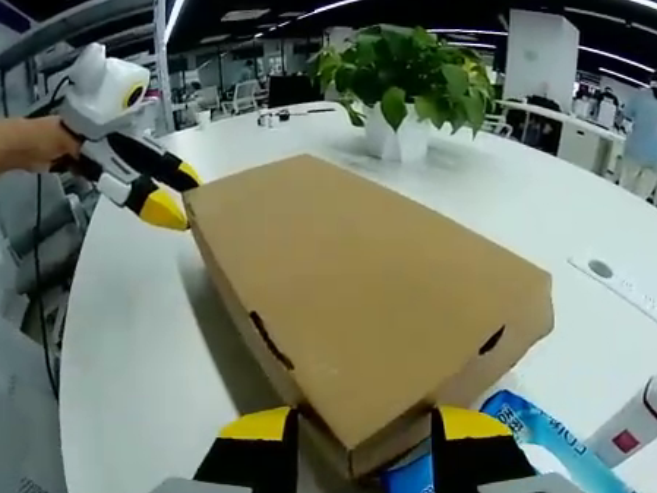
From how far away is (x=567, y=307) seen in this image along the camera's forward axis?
23.8 centimetres

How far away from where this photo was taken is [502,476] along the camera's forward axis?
0.05m

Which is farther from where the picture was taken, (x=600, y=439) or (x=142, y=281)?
(x=142, y=281)

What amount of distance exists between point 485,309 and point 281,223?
0.14 meters

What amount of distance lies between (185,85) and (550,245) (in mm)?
6372

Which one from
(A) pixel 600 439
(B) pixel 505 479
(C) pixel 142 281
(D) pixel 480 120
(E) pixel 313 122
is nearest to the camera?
(B) pixel 505 479

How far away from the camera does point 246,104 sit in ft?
15.62

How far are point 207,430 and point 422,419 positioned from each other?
0.15m

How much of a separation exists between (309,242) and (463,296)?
3.80 inches

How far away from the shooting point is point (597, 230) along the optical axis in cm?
36.5

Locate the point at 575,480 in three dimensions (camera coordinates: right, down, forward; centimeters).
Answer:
(12.7, 12.1, 8.5)

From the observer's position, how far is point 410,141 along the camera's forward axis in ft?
1.94

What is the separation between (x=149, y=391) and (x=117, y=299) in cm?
15.5

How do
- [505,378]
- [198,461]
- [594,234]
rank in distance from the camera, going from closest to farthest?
[198,461]
[505,378]
[594,234]

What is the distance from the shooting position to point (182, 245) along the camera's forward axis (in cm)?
38.7

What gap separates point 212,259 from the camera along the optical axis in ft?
0.64

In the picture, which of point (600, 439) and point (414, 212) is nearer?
point (600, 439)

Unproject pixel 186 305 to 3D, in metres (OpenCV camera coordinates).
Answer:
(-0.145, 0.056, 0.285)

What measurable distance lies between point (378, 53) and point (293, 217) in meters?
0.41

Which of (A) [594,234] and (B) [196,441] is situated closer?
(B) [196,441]

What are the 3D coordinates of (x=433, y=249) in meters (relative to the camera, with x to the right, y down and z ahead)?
(0.061, 0.001, 0.173)

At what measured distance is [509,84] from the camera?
4.16 m

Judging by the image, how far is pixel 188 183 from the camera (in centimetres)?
30.3
